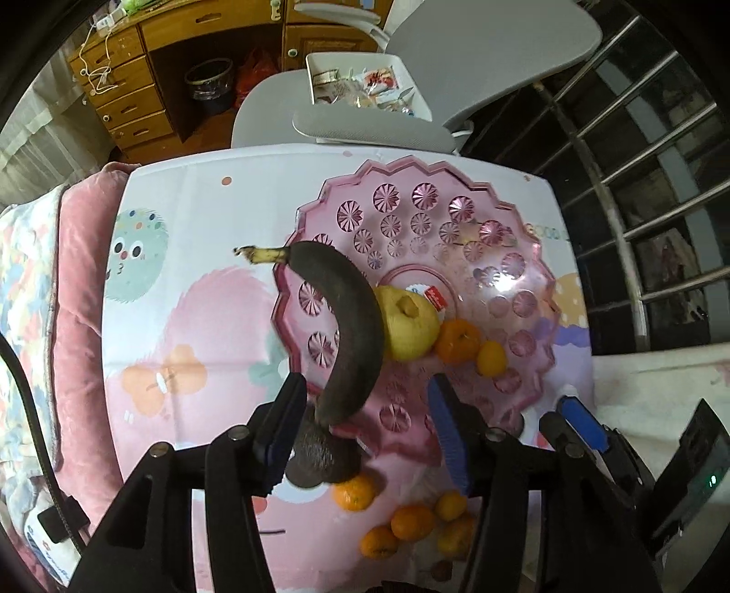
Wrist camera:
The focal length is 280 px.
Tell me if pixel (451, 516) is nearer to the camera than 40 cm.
yes

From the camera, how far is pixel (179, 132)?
From the lens, pixel (179, 132) is about 86.0 cm away.

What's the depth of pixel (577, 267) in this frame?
Pixel (577, 267) appears at a camera distance of 46.2 cm.

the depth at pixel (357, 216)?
The distance from the camera to pixel (357, 216) is 25.2 cm.

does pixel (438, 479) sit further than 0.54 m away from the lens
no

